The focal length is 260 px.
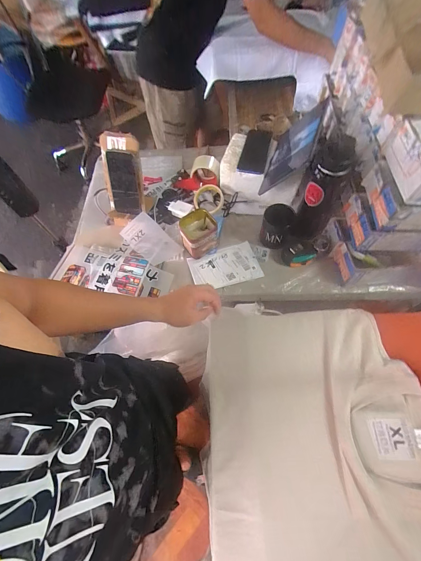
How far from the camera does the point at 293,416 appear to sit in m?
0.420

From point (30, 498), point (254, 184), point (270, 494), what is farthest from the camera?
point (254, 184)

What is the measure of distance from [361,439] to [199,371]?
76.9 cm

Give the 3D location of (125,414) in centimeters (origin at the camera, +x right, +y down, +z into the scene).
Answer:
(-12.4, 19.6, 36.2)

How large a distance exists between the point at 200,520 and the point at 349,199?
52.85 inches

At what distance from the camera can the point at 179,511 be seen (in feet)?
3.508

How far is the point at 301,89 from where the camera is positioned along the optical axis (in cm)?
111.7

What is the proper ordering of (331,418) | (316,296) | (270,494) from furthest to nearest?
(316,296), (331,418), (270,494)

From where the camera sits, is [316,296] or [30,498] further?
[316,296]

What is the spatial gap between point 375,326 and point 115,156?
27.81 inches

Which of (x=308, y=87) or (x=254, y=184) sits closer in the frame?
(x=254, y=184)

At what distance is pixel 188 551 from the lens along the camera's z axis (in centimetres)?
99.7

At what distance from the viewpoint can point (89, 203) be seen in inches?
34.42

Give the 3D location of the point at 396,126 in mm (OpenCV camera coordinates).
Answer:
(345, -285, 495)

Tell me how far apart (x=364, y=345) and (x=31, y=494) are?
492 millimetres

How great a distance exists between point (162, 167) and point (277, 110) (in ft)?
1.844

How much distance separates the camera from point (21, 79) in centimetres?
202.2

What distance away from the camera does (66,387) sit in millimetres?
229

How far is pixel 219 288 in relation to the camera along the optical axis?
687 mm

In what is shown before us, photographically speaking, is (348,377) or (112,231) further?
(112,231)

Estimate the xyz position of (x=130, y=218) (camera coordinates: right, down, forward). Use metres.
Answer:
(-0.237, -0.184, 0.764)

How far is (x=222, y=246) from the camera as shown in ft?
2.509

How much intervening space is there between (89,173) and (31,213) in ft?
4.854
